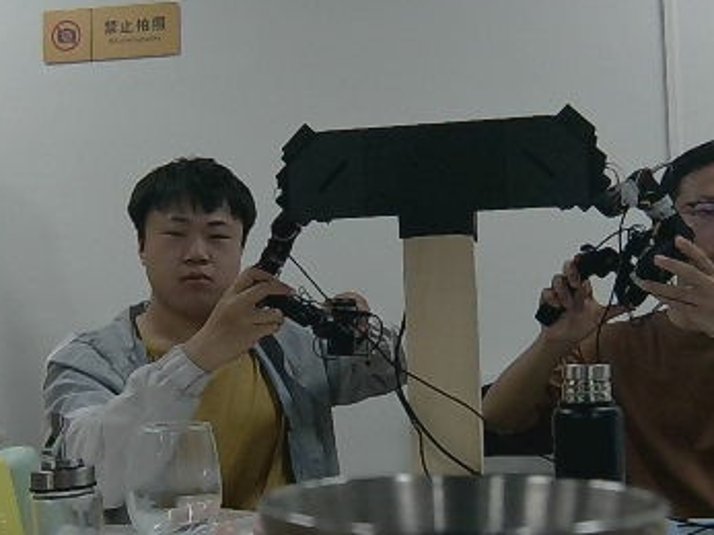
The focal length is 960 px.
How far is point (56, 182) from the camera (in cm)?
269.3
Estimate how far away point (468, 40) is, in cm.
257.1
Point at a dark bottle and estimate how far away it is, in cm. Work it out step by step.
Pixel: (585, 422)
Opposite edges: (554, 422), (622, 422)
Size in pixels = 622 - 554 = 68 px
Actual size: about 6.6 cm
Depth = focal length * actual size / size in pixels = 960 * 6.6 / 68 = 93.2 cm
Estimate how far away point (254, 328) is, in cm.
127.4
